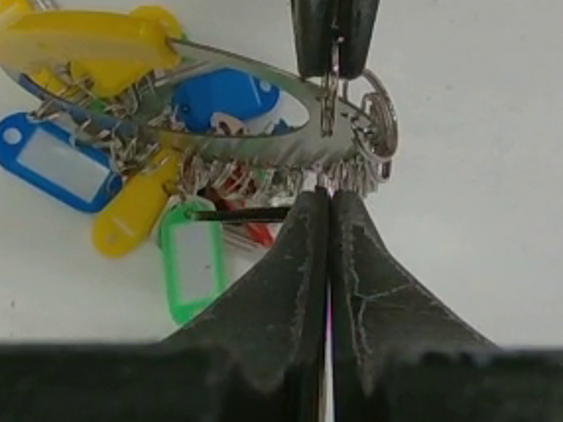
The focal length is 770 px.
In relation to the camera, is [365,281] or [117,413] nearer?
[117,413]

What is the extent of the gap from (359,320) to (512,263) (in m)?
0.305

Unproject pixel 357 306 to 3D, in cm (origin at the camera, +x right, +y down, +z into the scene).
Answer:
(0.9, 1.1, 9.1)

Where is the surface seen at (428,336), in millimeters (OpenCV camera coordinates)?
(15, 13, 82)

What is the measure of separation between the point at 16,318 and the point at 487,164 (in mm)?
220

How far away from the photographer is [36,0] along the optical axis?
0.279 metres

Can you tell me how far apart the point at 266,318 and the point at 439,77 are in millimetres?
291

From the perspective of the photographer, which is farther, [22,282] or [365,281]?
[22,282]

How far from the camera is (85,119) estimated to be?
0.277m

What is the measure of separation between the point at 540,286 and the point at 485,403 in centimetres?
36.8

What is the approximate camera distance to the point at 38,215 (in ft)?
0.913

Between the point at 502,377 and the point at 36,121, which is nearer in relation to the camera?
the point at 502,377

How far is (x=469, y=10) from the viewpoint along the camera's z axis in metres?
0.369

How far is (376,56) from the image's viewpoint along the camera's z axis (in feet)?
1.129

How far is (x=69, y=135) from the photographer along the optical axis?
27.9 centimetres

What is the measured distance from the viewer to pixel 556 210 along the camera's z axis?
0.387m

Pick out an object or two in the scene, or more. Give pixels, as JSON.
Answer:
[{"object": "yellow grip", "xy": [85, 38]}, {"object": "keyring", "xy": [376, 113]}]

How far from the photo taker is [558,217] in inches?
15.26
